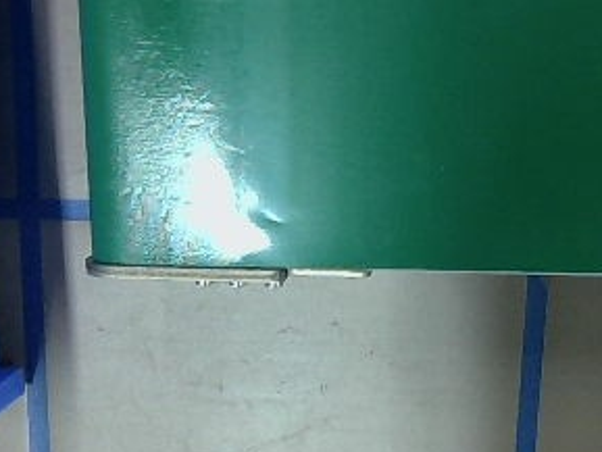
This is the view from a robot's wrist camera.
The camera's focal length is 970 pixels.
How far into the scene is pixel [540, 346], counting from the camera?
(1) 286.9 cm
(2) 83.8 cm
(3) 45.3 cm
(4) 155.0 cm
(3)
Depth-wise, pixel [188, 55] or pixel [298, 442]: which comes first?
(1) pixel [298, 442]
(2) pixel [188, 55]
(2)
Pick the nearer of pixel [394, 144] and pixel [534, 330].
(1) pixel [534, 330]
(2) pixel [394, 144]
(2)
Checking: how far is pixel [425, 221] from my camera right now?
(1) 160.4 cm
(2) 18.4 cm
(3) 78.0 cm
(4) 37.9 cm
(4)
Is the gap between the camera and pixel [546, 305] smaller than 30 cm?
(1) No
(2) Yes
(1)
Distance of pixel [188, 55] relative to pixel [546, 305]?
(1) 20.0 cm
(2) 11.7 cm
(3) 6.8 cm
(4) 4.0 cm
(1)
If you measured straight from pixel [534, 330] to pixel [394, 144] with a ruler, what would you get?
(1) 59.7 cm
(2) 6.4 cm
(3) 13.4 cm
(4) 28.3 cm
(3)
